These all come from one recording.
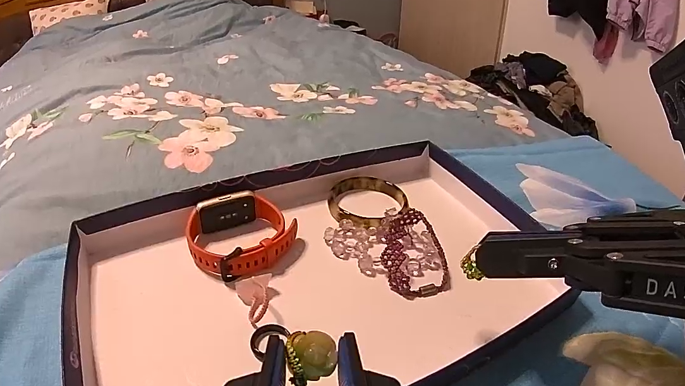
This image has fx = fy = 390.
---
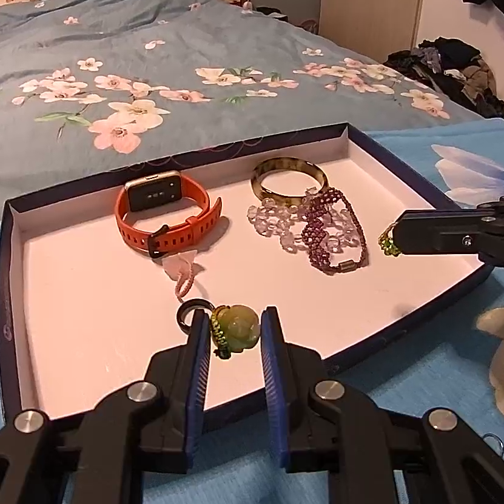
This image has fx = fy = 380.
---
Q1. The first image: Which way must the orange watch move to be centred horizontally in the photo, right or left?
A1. right

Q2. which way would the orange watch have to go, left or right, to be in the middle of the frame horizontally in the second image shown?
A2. right

